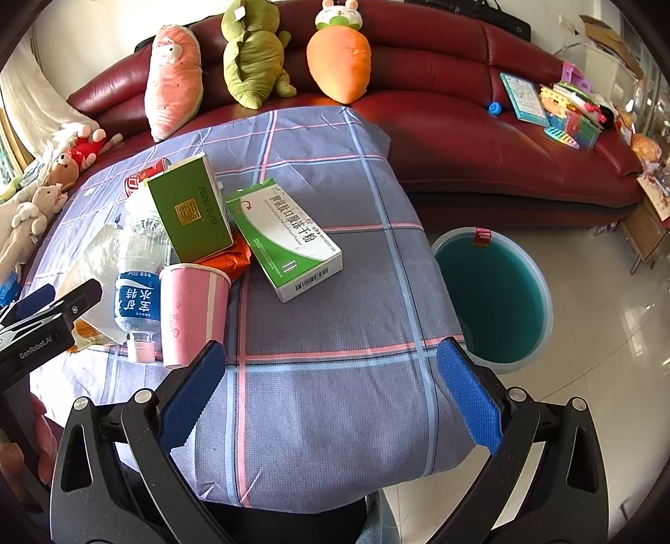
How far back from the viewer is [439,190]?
0.630 metres

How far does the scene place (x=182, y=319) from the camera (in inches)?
7.18

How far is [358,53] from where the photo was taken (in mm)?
674

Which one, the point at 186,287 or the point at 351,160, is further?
the point at 351,160

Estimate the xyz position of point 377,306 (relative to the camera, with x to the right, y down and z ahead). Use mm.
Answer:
(45, 35, 246)

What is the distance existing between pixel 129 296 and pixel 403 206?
1.103 ft

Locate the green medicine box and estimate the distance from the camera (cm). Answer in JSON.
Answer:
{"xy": [285, 239], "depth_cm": 25.3}

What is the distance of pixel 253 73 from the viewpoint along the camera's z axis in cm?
64.9

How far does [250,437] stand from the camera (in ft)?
0.579

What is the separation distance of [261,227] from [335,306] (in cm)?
11.3

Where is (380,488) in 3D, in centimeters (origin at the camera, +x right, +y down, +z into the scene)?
(4.8, 20.8, 17.7)

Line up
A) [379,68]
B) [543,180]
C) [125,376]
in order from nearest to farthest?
[125,376], [543,180], [379,68]

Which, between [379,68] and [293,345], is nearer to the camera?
[293,345]

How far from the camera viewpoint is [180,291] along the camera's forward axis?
19.1cm

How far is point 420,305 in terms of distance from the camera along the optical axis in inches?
9.60

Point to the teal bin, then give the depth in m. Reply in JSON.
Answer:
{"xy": [492, 293], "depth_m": 0.429}

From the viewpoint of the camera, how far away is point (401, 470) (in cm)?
16.2

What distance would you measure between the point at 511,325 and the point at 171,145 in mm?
853

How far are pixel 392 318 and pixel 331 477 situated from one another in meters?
0.155
